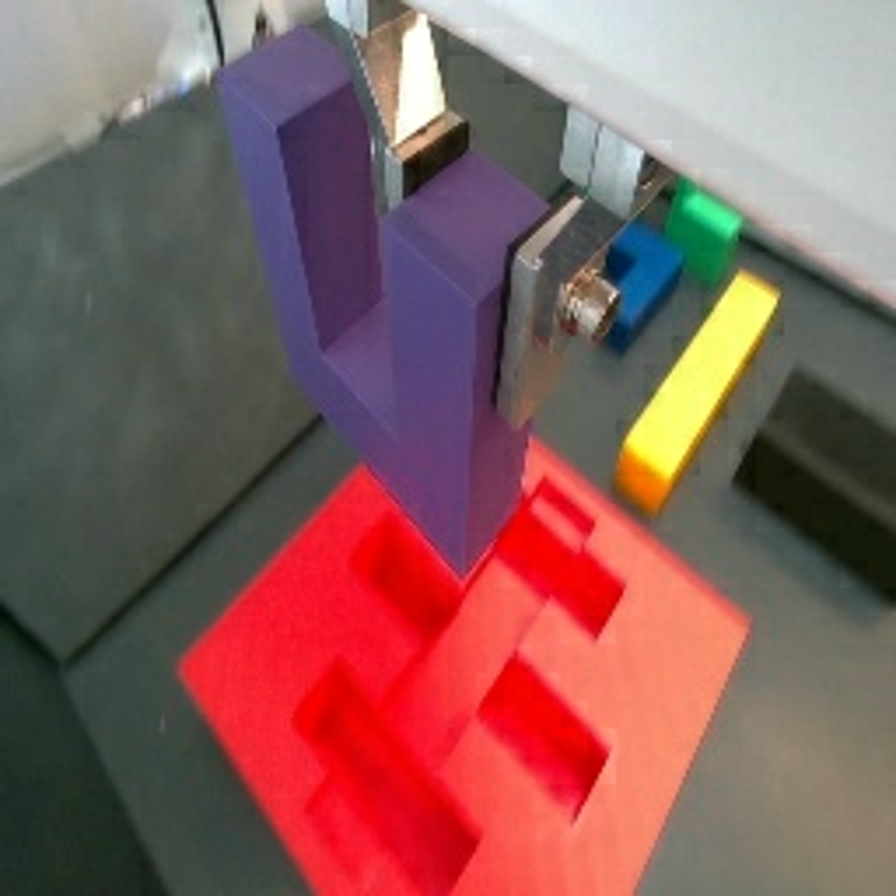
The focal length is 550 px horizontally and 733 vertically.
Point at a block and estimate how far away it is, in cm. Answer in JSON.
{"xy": [666, 435], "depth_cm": 39.8}
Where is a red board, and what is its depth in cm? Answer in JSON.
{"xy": [537, 719], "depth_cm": 33.0}
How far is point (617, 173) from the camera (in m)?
0.10
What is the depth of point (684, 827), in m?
0.31
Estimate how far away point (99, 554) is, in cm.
36.4
